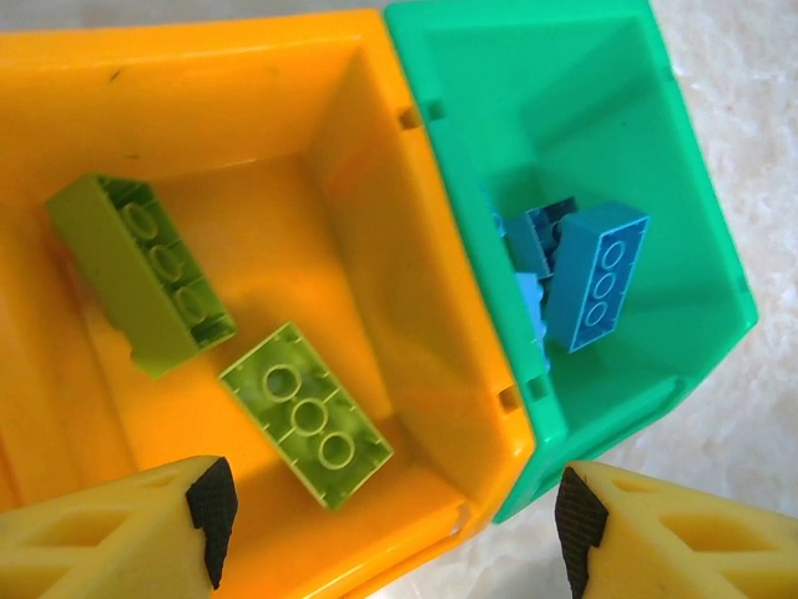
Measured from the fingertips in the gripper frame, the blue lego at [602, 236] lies 83 millimetres right, 10 millimetres up and 119 millimetres forward.
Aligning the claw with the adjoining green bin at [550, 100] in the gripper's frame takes 75 millimetres right and 57 millimetres up.
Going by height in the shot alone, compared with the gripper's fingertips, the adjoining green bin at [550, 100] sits higher.
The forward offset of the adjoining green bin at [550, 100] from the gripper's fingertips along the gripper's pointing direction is 187 millimetres.
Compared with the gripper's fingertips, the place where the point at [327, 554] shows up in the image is lower.
